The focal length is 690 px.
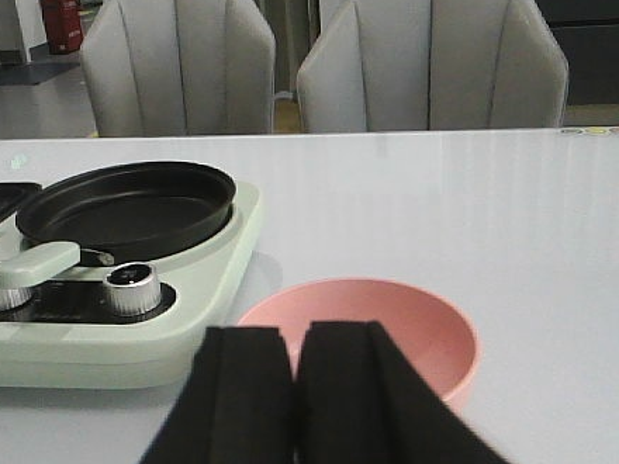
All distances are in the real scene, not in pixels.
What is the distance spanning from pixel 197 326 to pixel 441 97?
1031 mm

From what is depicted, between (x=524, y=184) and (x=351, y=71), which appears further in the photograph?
(x=351, y=71)

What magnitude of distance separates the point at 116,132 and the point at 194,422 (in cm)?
174.4

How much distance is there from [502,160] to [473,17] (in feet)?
1.956

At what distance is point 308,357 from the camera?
0.338ft

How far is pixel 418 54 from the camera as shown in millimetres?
1328

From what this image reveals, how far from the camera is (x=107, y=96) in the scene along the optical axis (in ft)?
5.607

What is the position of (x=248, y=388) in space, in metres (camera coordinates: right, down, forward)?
(-0.008, 0.021, 0.095)

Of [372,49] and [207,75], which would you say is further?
[207,75]

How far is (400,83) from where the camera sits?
1.334m

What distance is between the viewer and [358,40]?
1315 mm

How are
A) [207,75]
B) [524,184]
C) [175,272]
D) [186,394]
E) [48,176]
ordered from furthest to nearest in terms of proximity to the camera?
[207,75] > [48,176] > [524,184] > [175,272] > [186,394]

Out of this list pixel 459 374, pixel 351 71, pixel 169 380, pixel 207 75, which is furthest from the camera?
pixel 207 75

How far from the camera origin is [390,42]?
1321 millimetres

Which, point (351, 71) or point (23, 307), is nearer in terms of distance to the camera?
point (23, 307)

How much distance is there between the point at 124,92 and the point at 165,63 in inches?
5.33

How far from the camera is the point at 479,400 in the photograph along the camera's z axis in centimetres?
41.2

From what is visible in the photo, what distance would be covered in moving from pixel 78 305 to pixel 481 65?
103.8 cm

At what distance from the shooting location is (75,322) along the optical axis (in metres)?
0.403

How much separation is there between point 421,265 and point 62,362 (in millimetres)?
293

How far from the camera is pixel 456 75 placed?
4.281ft

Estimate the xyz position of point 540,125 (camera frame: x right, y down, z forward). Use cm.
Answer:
(39.6, -18.3, 120.2)

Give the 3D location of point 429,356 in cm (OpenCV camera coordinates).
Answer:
(6.8, 7.0, 40.2)
